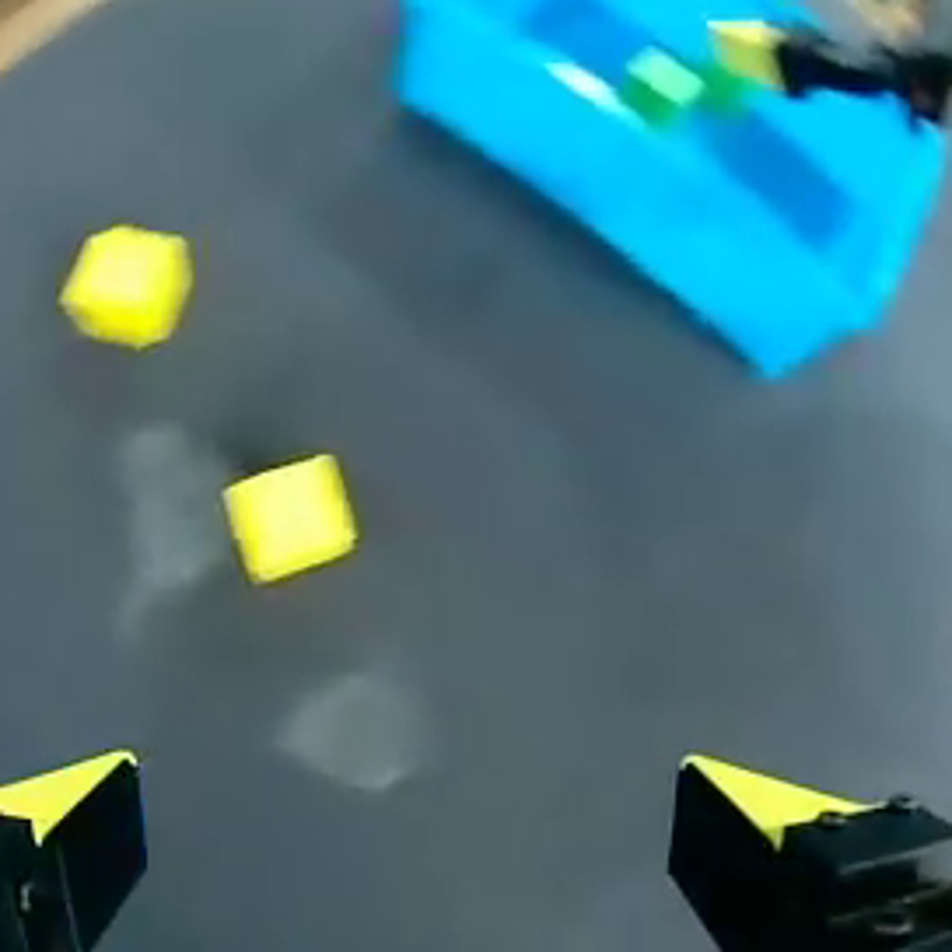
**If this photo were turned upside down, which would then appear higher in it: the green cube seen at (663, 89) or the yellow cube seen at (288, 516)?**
the yellow cube

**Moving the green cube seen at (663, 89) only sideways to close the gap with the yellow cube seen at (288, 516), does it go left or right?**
left

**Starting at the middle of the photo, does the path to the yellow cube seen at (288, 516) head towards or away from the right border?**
away from

